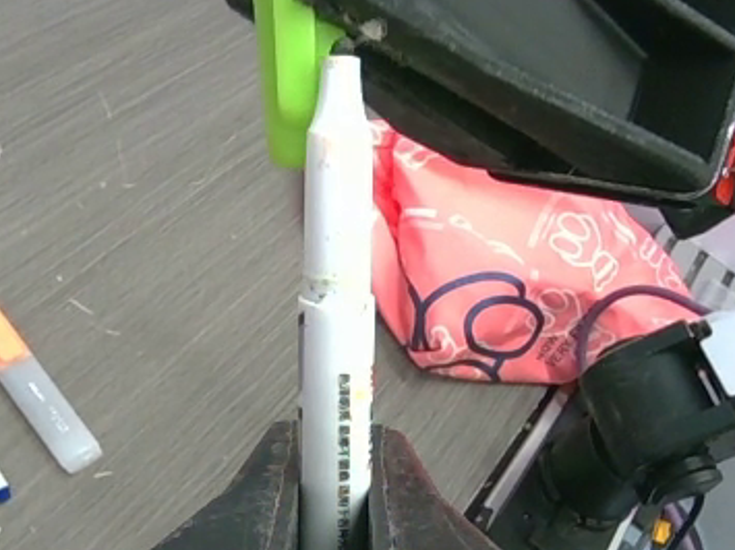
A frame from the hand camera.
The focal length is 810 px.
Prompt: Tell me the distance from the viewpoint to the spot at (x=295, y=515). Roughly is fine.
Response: 4 in

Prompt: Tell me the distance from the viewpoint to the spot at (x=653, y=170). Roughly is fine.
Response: 5 in

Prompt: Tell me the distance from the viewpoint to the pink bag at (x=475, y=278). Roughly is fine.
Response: 21 in

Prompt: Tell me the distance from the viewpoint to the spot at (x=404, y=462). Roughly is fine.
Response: 5 in

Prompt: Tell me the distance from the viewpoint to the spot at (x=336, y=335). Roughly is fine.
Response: 4 in

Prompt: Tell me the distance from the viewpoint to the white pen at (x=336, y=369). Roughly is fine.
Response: 4 in

